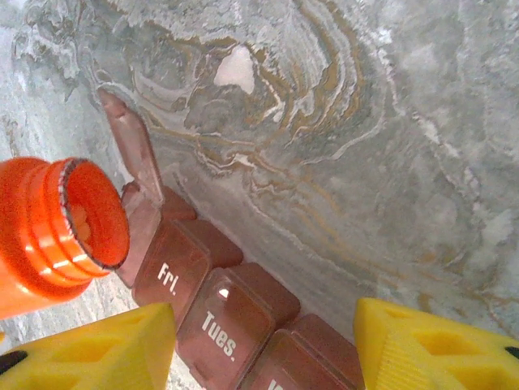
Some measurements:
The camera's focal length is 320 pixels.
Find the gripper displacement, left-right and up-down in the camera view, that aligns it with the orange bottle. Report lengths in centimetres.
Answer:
left: 5.8 centimeters, up: 2.6 centimeters
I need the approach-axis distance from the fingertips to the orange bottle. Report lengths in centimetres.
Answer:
approximately 0.9 centimeters
